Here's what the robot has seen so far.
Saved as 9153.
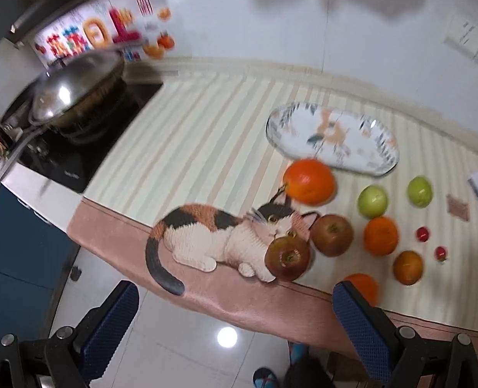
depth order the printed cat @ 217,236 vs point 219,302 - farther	The printed cat @ 217,236.
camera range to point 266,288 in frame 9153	33.4 cm.
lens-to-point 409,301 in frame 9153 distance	28.7 cm.
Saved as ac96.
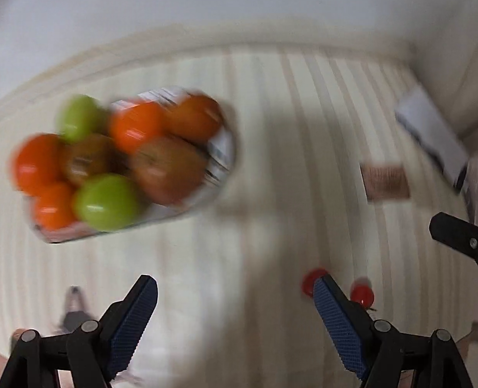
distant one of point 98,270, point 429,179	Point 429,179.
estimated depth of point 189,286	21.7 cm.
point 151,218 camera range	22.6 cm.
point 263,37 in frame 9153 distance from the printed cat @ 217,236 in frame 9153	47.8 cm.
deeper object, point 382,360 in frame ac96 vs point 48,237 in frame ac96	Point 48,237 in frame ac96.
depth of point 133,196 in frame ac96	19.0 cm.
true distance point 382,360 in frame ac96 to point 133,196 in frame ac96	20.2 cm.
